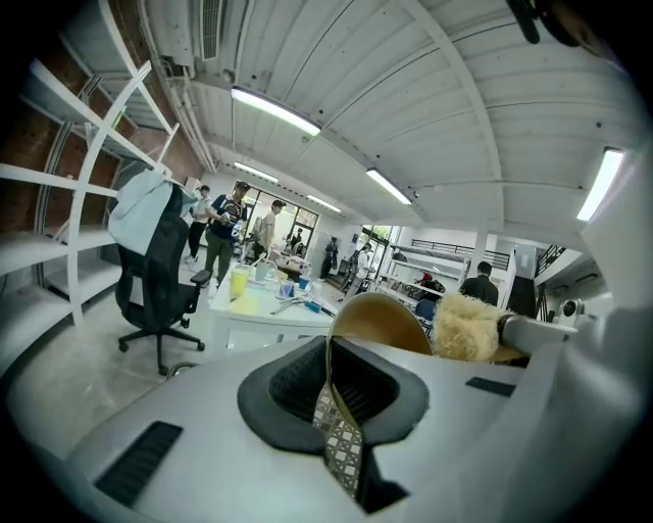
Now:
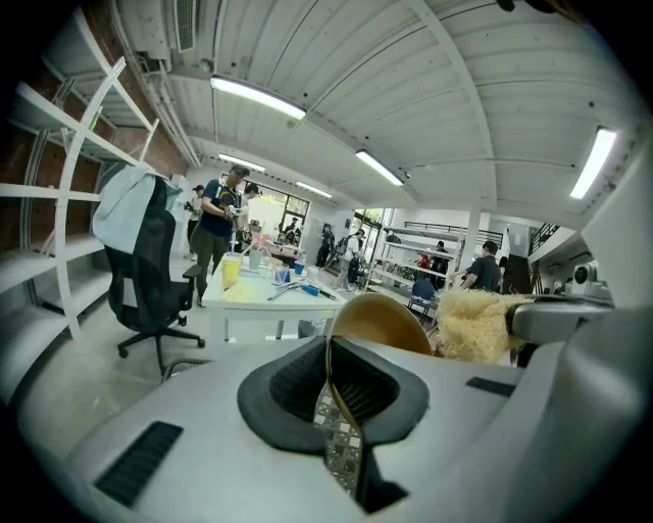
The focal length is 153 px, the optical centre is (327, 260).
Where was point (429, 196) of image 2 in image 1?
[436, 216]
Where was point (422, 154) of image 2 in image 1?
[432, 175]
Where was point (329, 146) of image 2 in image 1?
[340, 163]
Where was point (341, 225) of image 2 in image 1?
[348, 239]
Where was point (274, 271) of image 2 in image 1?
[280, 284]
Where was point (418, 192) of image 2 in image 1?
[426, 211]
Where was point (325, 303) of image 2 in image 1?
[326, 321]
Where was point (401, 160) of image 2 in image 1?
[410, 180]
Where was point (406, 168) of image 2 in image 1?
[415, 187]
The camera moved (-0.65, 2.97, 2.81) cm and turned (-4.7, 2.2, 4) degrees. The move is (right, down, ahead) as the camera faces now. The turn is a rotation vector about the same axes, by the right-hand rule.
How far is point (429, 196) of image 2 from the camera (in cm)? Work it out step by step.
Match in image 1: (436, 216)
Lens distortion: too large to triangulate
Depth ≈ 337.4 cm
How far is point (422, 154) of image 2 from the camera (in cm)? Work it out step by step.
Match in image 1: (432, 175)
Lens distortion: too large to triangulate
Depth ≈ 203.1 cm
